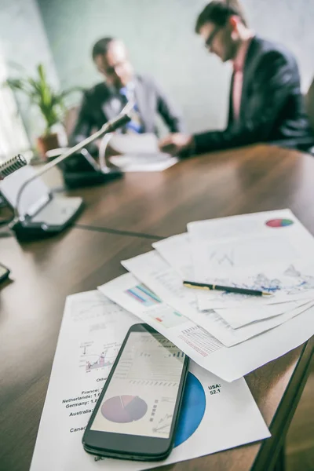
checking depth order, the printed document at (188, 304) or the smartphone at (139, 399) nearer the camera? The smartphone is the nearer one.
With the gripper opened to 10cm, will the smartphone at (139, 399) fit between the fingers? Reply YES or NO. YES
